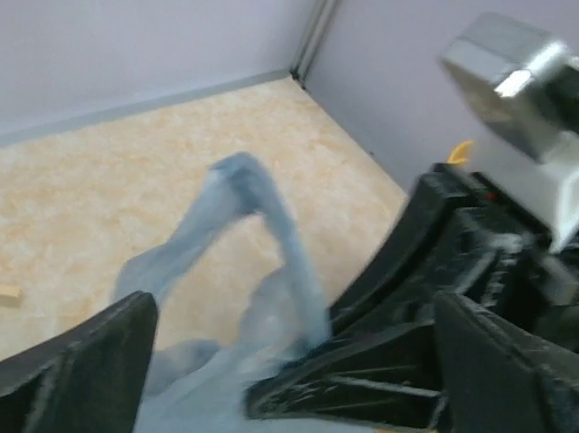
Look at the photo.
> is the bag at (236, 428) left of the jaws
yes
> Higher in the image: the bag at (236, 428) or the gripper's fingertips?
the gripper's fingertips
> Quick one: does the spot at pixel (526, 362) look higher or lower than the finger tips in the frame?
lower
